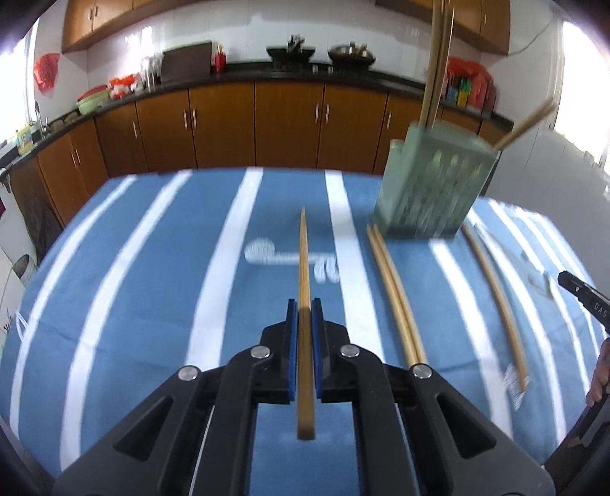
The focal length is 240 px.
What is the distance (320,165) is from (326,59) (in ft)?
2.944

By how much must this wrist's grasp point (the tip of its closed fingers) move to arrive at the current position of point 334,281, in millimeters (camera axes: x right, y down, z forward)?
(30, -3, 96)

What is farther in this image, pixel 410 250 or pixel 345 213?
pixel 345 213

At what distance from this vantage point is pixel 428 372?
0.064 meters

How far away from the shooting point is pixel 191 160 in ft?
4.203

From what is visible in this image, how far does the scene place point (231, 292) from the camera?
0.207 meters

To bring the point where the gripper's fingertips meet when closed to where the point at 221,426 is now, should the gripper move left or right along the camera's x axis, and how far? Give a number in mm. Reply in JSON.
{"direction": "left", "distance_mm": 21}

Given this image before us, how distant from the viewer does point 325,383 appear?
0.222 ft

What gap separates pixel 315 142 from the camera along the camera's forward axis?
129.6 centimetres

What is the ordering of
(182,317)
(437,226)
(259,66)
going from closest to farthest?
(182,317) → (437,226) → (259,66)

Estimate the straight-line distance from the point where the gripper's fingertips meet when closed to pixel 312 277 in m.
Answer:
0.098

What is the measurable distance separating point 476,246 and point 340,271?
0.729 ft

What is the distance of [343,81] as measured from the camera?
1.034 metres

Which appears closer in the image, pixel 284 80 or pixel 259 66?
pixel 284 80

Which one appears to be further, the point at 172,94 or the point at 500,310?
the point at 172,94

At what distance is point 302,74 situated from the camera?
3.313 feet

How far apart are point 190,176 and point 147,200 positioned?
0.287 ft

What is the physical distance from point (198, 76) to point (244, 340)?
187.5 cm

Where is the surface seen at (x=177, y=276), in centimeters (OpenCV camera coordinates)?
(-12.9, 2.7, 21.3)

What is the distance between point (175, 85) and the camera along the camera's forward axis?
0.951 meters

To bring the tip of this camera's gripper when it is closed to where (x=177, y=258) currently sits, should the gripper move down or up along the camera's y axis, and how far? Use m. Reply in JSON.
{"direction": "up", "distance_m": 0.025}

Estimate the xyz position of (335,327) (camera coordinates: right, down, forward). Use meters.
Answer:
(0.013, 0.034, 0.097)

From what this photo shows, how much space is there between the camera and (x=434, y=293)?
22.0 cm

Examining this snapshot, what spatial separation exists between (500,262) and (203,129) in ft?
4.744

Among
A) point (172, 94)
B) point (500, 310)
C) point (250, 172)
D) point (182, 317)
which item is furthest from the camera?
point (172, 94)

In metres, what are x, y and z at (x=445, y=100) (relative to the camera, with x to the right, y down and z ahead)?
(1.119, -1.173, 1.321)

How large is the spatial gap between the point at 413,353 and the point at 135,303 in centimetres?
26.1
